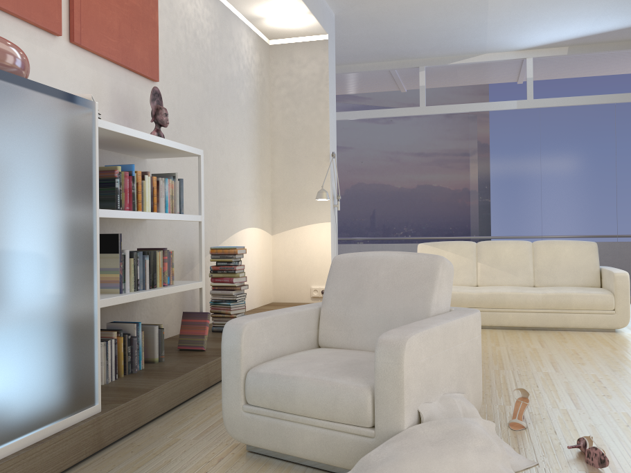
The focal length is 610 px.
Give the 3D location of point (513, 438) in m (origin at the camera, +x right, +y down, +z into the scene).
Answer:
(0.91, 0.93, 2.83)

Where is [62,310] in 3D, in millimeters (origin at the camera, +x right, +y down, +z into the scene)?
(-1037, 304, 2520)

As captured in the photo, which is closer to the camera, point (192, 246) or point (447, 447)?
point (447, 447)

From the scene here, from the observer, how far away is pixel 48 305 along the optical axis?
244 centimetres

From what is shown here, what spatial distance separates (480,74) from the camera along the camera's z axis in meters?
9.88

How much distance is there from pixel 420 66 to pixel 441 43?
0.80 metres

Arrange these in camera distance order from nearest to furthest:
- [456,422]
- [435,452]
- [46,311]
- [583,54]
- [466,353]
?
1. [435,452]
2. [456,422]
3. [46,311]
4. [466,353]
5. [583,54]

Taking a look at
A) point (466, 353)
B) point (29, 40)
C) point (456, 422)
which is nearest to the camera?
point (456, 422)

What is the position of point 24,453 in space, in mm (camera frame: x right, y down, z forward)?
(-1068, 796, 2262)

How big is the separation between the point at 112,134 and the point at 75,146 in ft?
2.62

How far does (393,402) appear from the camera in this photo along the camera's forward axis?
226 centimetres

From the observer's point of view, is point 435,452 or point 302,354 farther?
point 302,354

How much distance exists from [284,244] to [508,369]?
3.45 m

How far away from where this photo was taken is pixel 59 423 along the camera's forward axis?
250 centimetres

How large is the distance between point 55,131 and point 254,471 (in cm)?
159

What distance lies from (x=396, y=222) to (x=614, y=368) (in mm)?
10719

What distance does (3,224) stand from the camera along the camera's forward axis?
2.21 metres

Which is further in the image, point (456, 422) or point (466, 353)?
point (466, 353)

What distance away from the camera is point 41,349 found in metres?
2.40

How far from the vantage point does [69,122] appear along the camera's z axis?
101 inches

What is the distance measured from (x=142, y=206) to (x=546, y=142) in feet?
22.5

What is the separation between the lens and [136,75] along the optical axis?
4356 mm

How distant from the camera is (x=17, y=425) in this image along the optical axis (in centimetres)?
227
